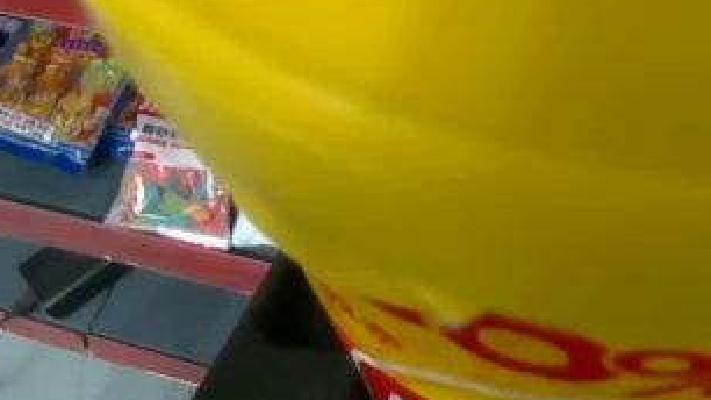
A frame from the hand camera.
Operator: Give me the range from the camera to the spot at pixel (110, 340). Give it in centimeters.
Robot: 120.0 cm.
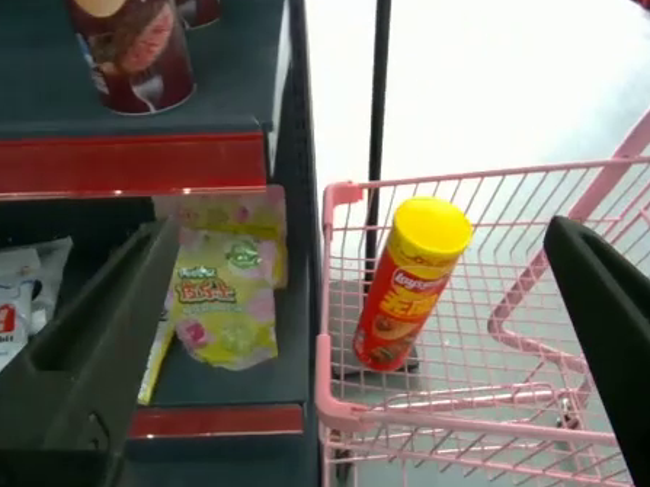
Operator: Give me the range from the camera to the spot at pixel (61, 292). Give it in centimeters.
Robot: 74.9 cm.
